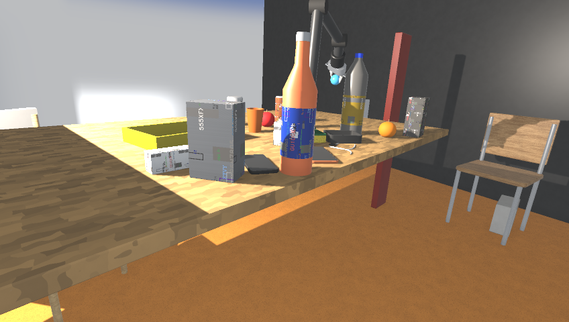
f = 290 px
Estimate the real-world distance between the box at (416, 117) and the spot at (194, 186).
0.95 metres
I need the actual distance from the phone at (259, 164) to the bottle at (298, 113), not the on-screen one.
0.16 metres
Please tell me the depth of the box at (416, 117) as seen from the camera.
1.15 metres
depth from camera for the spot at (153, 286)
1.45 metres
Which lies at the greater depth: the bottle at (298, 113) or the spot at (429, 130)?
the spot at (429, 130)
